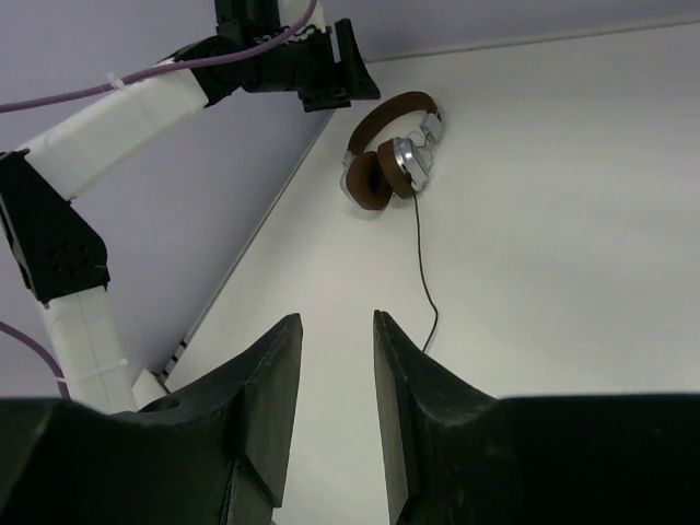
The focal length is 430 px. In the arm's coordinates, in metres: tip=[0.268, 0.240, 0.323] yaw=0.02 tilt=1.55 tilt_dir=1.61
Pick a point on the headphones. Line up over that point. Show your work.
Headphones: pixel (397, 168)
Where the gripper would land: (557, 481)
Gap right in the picture ≈ -0.072 m
Gap up in the picture ≈ 0.353 m
Picture right, in the arm's axes = (cos(yaw), sin(yaw)) = (cos(0.02), sin(0.02)) = (1.000, 0.020)
Picture up, in the arm's axes = (-sin(yaw), cos(yaw)) = (-0.020, 1.000)
Move = gap right × picture right + gap up × picture up = -0.072 × (1.000, 0.020) + 0.353 × (-0.020, 1.000) = (-0.079, 0.352) m
Target = tip + move = (0.268, 0.240) + (-0.079, 0.352) = (0.189, 0.592) m
Distance to move = √((-0.079)² + 0.352²) = 0.361 m
Lined up already (within 0.02 m)? 0.361 ≥ 0.02, so no
